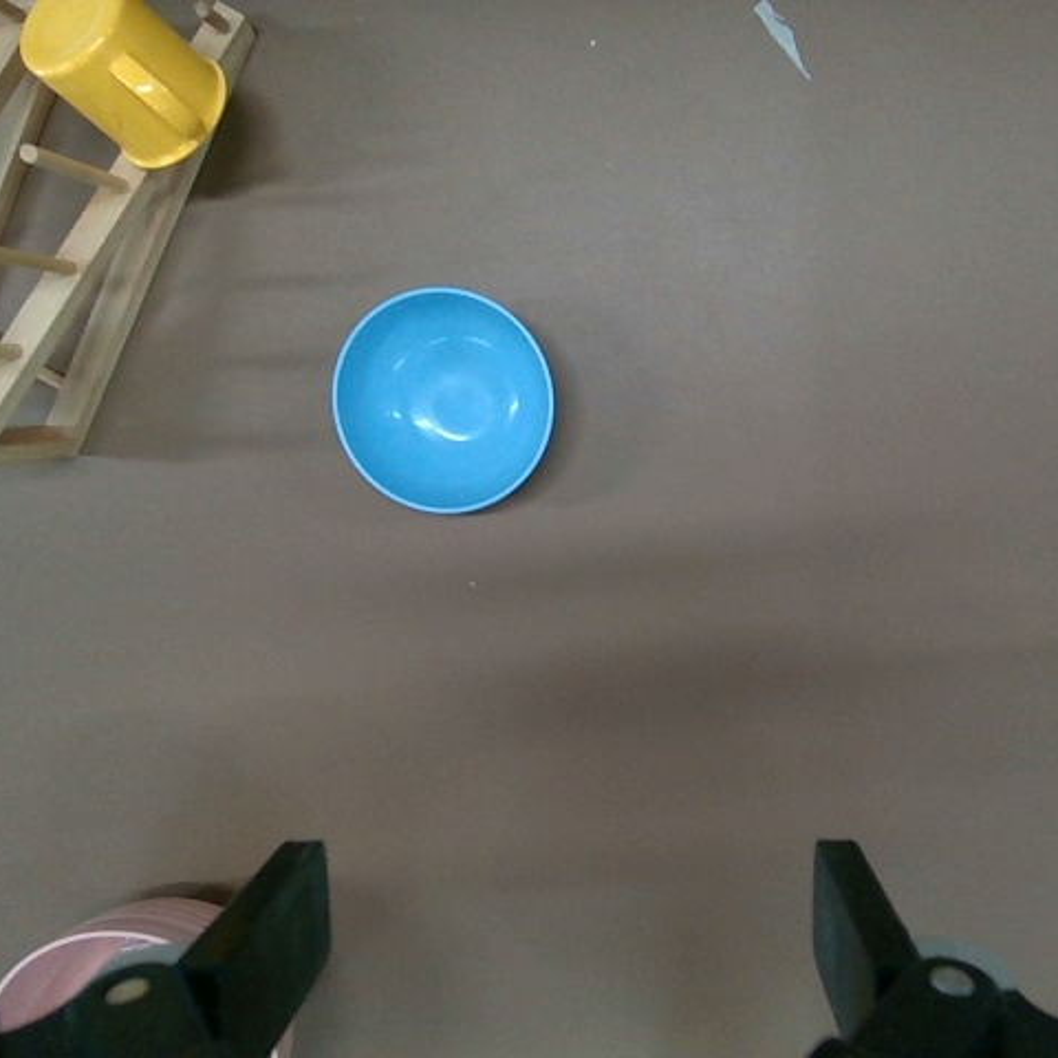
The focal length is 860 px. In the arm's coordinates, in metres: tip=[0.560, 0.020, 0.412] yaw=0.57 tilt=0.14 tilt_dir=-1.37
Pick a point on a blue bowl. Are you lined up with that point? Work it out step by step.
Blue bowl: pixel (446, 395)
Spot straight below the gripper: (640, 497)
Gap right in the picture ~ -0.124 m
Gap up in the picture ~ 0.071 m
Picture right, in the arm's axes = (cos(yaw), sin(yaw)) = (cos(0.57), sin(0.57)) = (0.842, 0.540)
Picture up, in the arm's axes = (-sin(yaw), cos(yaw)) = (-0.540, 0.842)
Move = gap right * picture right + gap up * picture up = -0.124 * (0.842, 0.540) + 0.071 * (-0.540, 0.842) = (-0.143, -0.007) m
Goal = tip + move = (0.560, 0.020) + (-0.143, -0.007) = (0.417, 0.013) m
Distance to move = sqrt((-0.143)**2 + (-0.007)**2) = 0.143 m
Lined up (within 0.02 m)? 0.143 >= 0.02, so no
